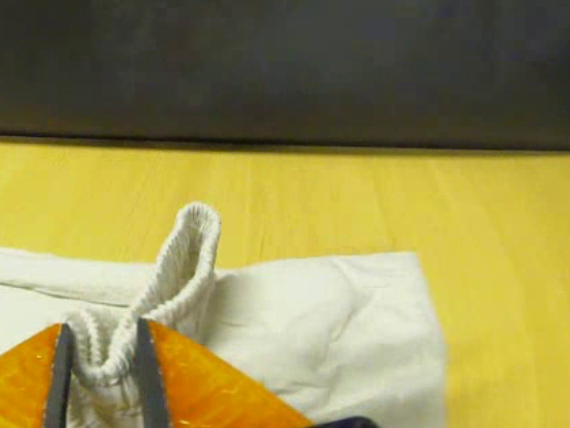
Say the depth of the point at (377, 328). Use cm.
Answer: 28.5
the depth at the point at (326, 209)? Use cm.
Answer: 45.4
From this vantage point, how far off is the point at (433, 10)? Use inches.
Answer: 16.3
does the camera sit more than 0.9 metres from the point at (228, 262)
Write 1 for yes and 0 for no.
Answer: 0
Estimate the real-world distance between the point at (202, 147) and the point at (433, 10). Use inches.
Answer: 13.2
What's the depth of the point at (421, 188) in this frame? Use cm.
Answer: 49.9
